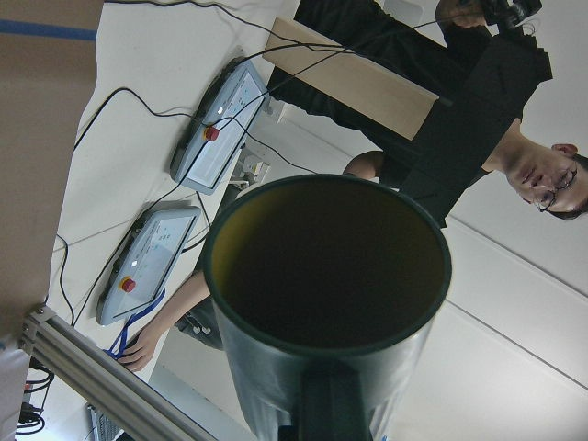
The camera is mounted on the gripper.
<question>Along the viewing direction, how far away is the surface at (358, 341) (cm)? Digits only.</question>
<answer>19.9</answer>
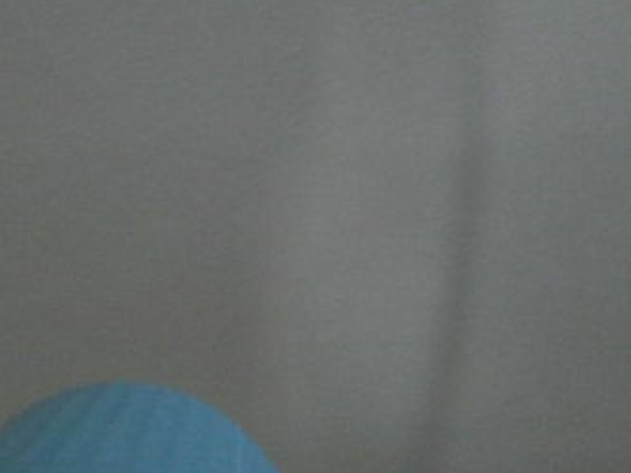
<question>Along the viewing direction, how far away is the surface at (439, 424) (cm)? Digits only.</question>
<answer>25.7</answer>
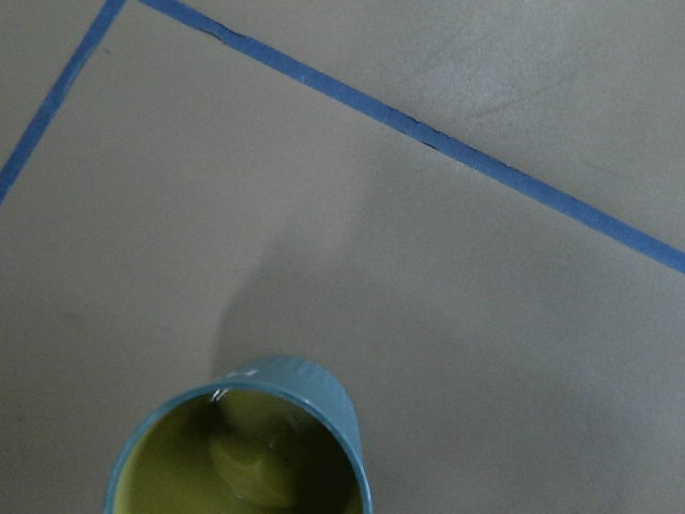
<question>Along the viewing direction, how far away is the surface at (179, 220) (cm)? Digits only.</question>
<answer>25.8</answer>
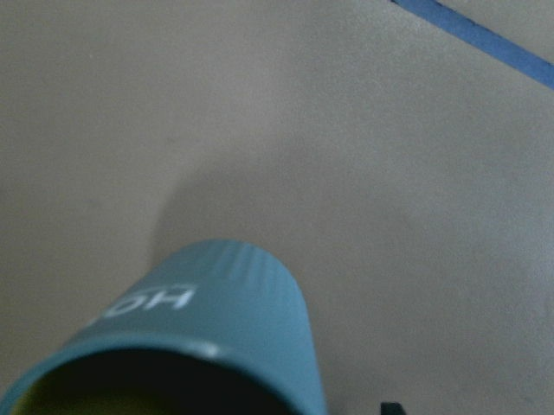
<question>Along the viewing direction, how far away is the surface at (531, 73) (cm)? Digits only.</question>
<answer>18.4</answer>
